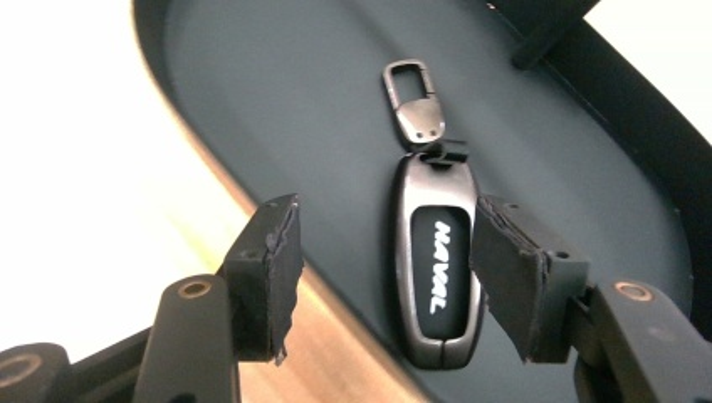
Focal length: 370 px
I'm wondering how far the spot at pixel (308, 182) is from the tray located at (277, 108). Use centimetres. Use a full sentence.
The real-world distance between the tray located at (277, 108) and the spot at pixel (308, 182) is approximately 3.8 centimetres.

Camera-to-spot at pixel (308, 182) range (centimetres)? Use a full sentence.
In camera coordinates, the spot at pixel (308, 182) has a depth of 16.5 centimetres.

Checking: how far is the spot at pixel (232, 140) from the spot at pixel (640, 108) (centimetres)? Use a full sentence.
Between the spot at pixel (232, 140) and the spot at pixel (640, 108), the distance is 18.3 centimetres.

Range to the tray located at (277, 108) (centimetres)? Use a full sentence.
Relative to the camera, the tray located at (277, 108) sits at a depth of 17.0 centimetres.

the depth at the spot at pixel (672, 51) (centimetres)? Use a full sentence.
The spot at pixel (672, 51) lies at roughly 19.0 centimetres from the camera.

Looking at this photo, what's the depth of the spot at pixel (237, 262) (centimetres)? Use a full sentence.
Along the camera's viewing axis, the spot at pixel (237, 262) is 6.8 centimetres out.

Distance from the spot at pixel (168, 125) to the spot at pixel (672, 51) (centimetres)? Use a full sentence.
Going straight from the spot at pixel (672, 51) to the spot at pixel (168, 125) covers 25.6 centimetres.

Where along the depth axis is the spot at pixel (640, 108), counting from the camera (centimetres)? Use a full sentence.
The distance from the camera to the spot at pixel (640, 108) is 16.0 centimetres.

